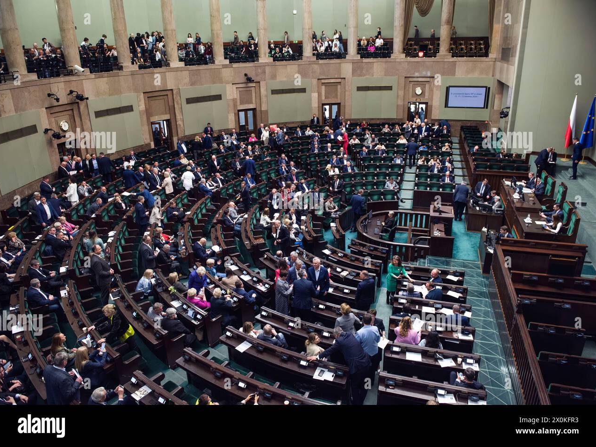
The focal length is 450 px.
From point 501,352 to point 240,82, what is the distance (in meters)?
18.7

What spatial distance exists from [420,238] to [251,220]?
4794 millimetres

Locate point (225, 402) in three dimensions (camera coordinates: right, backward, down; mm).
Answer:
(-992, -6067, 2440)

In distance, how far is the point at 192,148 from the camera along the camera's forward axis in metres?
19.0

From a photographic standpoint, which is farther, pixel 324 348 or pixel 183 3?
pixel 183 3

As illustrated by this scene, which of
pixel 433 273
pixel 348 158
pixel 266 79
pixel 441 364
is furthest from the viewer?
pixel 266 79

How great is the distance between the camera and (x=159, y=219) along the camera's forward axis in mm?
11721

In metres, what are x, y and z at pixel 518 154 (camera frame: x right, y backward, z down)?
(8.76, -17.73, -2.76)

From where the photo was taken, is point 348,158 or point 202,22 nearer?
point 348,158

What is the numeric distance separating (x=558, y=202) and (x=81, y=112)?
53.5 ft

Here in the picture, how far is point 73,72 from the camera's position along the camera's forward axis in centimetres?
1635

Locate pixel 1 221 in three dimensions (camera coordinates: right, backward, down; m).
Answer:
(-8.55, -12.84, -0.05)

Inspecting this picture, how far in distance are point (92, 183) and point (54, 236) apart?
5.17 meters

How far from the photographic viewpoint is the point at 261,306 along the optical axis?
28.4ft

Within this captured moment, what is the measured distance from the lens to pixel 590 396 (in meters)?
5.76

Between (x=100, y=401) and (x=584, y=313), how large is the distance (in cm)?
803

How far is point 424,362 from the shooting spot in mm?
6694

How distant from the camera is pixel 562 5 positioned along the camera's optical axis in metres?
15.8

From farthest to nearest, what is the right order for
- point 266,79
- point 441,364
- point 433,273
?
point 266,79, point 433,273, point 441,364

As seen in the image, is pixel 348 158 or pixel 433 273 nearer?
pixel 433 273

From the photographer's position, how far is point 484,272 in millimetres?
10997

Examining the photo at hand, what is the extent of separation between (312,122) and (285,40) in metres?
5.18

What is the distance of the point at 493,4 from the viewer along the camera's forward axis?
2373 centimetres
